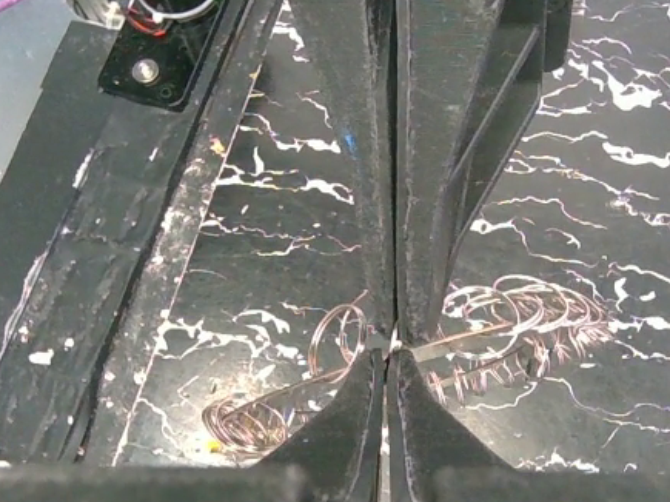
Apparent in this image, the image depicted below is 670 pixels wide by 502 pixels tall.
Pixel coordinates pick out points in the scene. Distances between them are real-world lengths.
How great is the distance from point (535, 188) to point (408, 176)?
0.348m

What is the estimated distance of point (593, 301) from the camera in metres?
0.411

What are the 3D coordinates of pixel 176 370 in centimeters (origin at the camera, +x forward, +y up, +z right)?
(41.5, -8.1, -10.6)

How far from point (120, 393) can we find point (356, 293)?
173mm

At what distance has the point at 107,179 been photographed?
0.468 m

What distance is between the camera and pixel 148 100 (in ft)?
1.582

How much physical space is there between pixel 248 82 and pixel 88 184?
0.469ft

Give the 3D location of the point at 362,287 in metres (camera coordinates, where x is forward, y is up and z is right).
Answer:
(0.426, -0.026, 0.020)

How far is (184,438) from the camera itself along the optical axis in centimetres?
40.0

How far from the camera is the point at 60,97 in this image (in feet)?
1.610

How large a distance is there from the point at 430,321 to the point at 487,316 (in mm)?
291

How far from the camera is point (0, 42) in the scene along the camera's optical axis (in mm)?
512

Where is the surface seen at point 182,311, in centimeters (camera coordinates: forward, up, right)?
(42.8, -4.3, -10.5)

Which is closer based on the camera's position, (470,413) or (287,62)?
(470,413)

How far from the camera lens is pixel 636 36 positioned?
48.0 cm

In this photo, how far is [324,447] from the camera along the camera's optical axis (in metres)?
0.084

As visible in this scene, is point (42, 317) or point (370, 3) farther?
point (42, 317)

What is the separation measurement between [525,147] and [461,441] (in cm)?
40.4

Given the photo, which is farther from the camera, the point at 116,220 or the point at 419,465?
the point at 116,220

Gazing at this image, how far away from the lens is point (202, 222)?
45.0cm

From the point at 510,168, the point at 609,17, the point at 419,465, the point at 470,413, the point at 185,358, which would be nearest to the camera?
the point at 419,465

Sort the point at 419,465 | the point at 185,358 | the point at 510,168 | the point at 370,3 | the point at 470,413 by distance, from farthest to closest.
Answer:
the point at 510,168 > the point at 185,358 > the point at 470,413 > the point at 370,3 > the point at 419,465

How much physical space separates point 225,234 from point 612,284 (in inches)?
11.02
